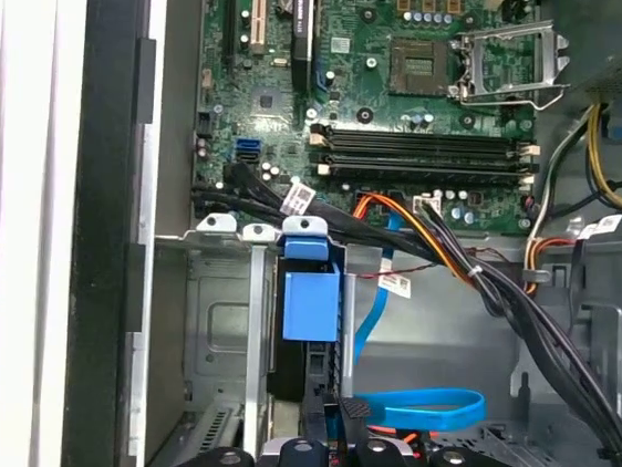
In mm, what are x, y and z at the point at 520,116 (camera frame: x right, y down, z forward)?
(153, -85, 323)

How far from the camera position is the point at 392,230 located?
0.267 metres

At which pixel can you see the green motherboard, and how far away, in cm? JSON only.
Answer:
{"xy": [395, 89], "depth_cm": 32.0}

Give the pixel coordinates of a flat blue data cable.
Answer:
(417, 406)

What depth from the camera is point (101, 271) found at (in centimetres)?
15.0

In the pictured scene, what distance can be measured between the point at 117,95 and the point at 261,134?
16.4cm

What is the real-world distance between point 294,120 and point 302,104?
0.013 metres

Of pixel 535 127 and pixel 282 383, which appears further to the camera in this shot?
pixel 535 127

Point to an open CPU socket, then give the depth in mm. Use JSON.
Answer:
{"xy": [474, 61], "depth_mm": 320}

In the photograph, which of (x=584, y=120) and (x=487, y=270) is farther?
(x=584, y=120)

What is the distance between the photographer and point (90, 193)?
152 millimetres

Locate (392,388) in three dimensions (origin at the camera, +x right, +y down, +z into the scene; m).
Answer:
(0.061, 0.116, 0.324)

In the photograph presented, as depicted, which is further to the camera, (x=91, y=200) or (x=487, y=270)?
(x=487, y=270)

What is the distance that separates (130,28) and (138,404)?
0.135m

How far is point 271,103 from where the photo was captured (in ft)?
1.040

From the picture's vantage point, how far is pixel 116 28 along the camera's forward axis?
0.515 ft

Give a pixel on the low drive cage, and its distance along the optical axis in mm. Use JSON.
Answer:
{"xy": [218, 310], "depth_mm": 319}

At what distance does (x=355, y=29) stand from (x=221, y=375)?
0.271 metres

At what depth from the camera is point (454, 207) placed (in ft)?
1.032

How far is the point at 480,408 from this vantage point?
6.82 inches

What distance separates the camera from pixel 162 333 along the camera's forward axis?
247 millimetres
